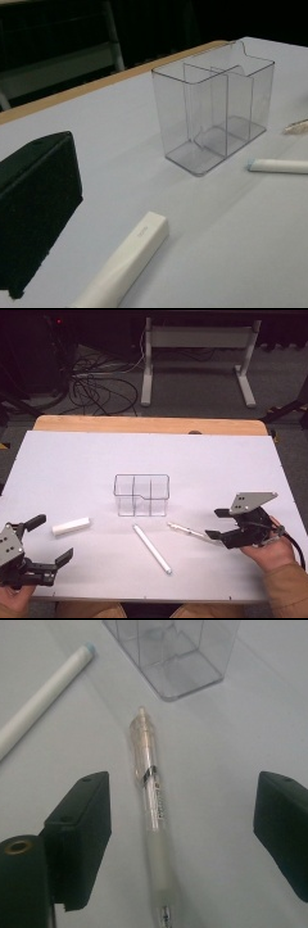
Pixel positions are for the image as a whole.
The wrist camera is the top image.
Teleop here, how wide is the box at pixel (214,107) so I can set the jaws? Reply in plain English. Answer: roughly 13.3 centimetres
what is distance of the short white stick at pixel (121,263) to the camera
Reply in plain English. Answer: The camera is 18.7 centimetres from the short white stick at pixel (121,263).
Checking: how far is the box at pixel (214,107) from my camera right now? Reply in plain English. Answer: 25.7 centimetres.
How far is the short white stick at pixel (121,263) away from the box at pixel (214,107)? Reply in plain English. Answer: I'd say 15.3 centimetres.
